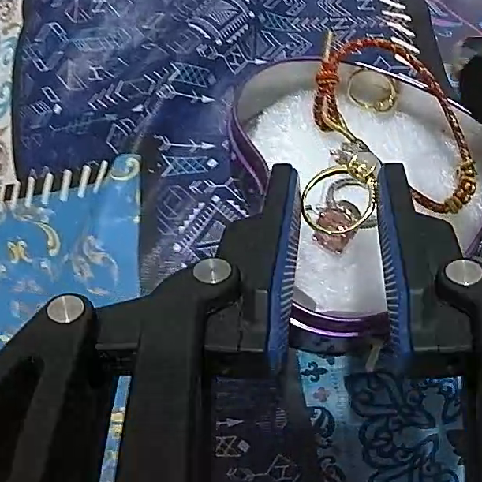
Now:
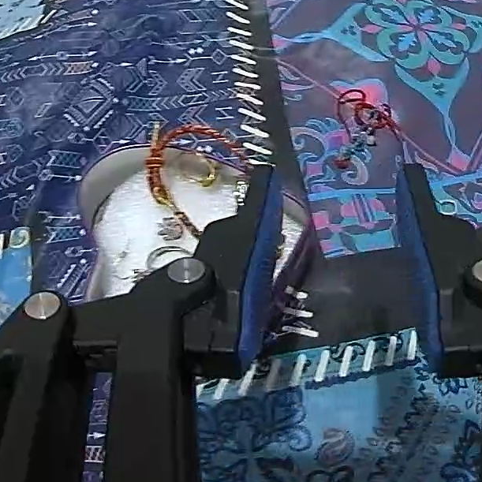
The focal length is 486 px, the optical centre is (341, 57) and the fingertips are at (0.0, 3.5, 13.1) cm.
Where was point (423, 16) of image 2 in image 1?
out of view
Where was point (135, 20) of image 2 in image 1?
out of view
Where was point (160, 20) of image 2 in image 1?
out of view
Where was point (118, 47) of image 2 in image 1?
out of view
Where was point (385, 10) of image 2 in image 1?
out of view
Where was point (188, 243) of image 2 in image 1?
[370, 173]
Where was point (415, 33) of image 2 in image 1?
out of view
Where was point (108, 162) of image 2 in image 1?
[268, 75]
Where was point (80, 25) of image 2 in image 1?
out of view
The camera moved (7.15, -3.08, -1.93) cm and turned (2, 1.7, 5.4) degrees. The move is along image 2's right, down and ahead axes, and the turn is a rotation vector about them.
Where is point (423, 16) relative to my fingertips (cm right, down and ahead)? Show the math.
In image 1: out of view, so can't triangulate
Estimated depth ≈ 32.2 cm
Right of the camera = (x − centre x) × depth ÷ focal length = (423 − 341) × 32.2 ÷ 486 = 5.4 cm
Down from the camera = (y − centre y) × depth ÷ focal length = (16 − 57) × 32.2 ÷ 486 = -2.7 cm
From the fingertips = (right, down, depth) − fingertips = (5.4, -2.7, 32.2) − (0.0, 3.5, 13.1) = (5.4, -6.2, 19.1) cm
Between the fingers? no
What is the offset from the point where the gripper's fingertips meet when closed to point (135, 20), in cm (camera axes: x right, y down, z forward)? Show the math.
In image 1: out of view, so can't triangulate
Estimated depth ≈ 27.8 cm
Right of the camera ≈ -12.7 cm
Down from the camera ≈ -2.3 cm
From the fingertips = (right, down, depth) − fingertips = (-12.7, -2.3, 27.8) − (0.0, 3.5, 13.1) = (-12.7, -5.8, 14.7) cm
Between the fingers? no
